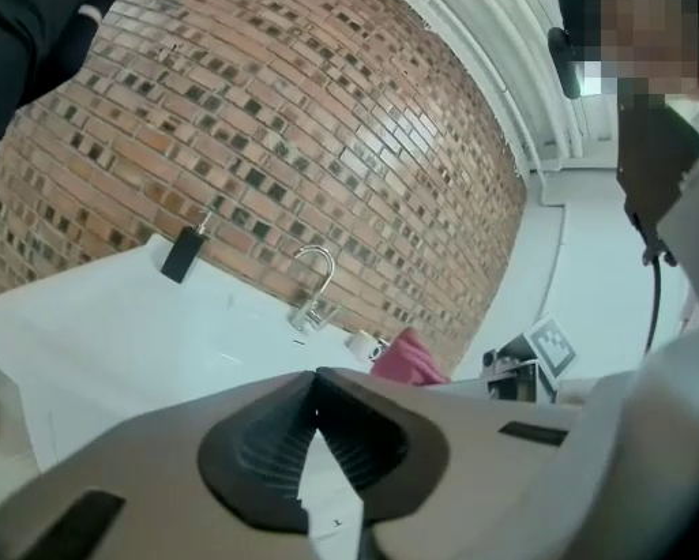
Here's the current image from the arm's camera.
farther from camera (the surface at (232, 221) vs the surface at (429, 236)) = The surface at (429, 236).
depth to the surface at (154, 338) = 23cm.
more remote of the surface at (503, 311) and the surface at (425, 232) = The surface at (503, 311).
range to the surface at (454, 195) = 99cm.
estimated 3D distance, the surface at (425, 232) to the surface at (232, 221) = 82cm.
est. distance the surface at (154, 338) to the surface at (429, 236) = 105cm.
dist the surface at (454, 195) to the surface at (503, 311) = 109cm.
